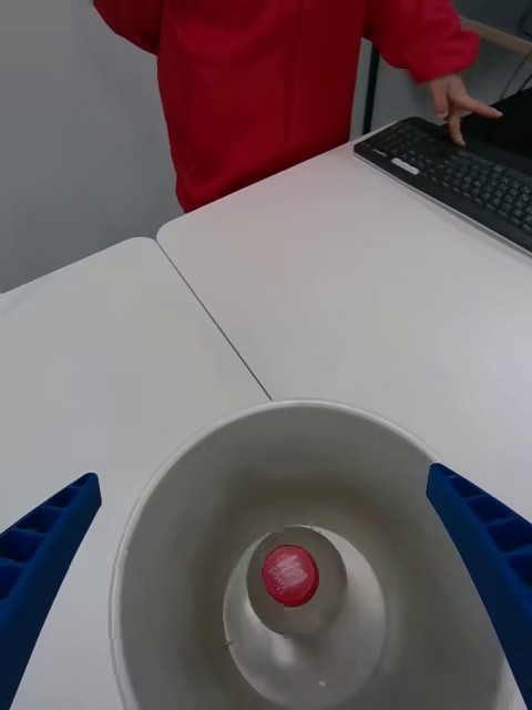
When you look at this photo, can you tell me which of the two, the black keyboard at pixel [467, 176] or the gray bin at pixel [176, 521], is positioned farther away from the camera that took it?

black keyboard

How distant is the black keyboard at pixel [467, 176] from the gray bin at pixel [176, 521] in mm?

746

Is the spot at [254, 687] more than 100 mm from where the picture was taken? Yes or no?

Yes.

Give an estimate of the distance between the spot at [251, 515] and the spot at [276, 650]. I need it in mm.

117

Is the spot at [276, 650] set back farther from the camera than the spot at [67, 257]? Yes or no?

No.

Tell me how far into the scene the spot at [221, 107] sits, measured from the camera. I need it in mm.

721

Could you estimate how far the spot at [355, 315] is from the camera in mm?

612

